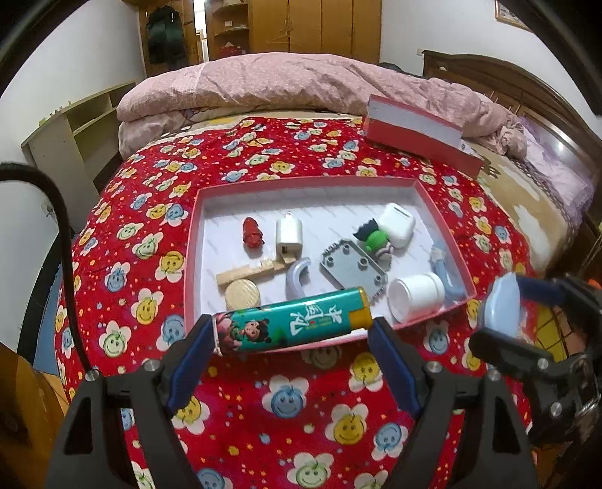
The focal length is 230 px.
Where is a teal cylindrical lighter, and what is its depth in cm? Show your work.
Position in the image: (308, 319)
Endpoints: (288, 301), (297, 345)
Size in the image = √((297 - 288)² + (345 - 301)²) = 45 px
Physical size ≈ 2.2 cm
Depth = focal length · physical size / size in the image = 230 · 2.2 / 45 = 11.2 cm
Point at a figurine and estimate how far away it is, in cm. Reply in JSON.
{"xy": [251, 233], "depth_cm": 22.1}
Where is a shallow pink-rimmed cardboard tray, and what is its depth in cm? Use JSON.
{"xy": [331, 206], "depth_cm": 26.7}
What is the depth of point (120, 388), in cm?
5.7
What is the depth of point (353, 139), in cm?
41.5
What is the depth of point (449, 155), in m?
0.356
